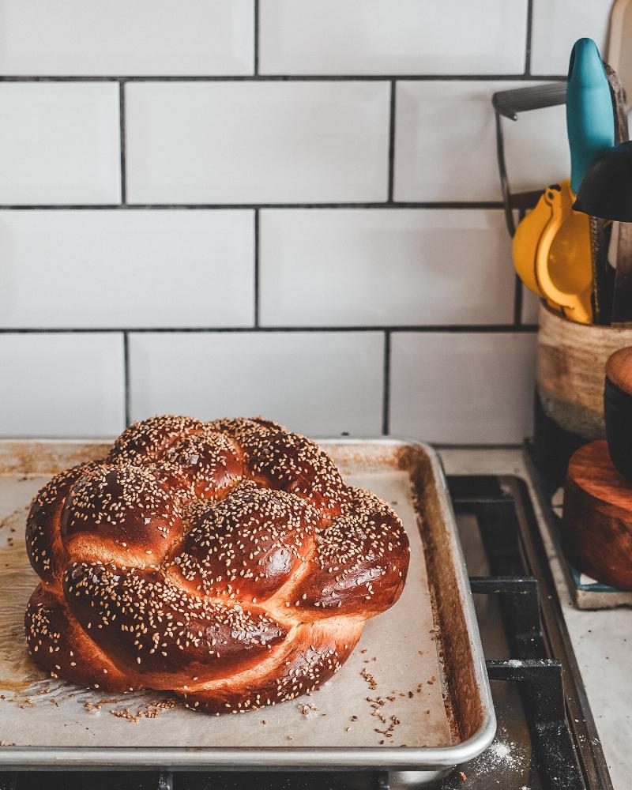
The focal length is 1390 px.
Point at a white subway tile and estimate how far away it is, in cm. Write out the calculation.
Position in the image: (258, 141)
Opposite edges: (128, 144), (386, 141)
Span in pixels = sqrt((386 - 128)**2 + (144 - 141)**2) = 258 px
True span ~ 16.6 cm
Distance from the camera = focal length * true span / span in pixels = 1390 * 16.6 / 258 = 89.4 cm
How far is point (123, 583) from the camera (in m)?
0.701
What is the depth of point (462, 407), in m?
0.958
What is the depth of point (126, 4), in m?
0.867
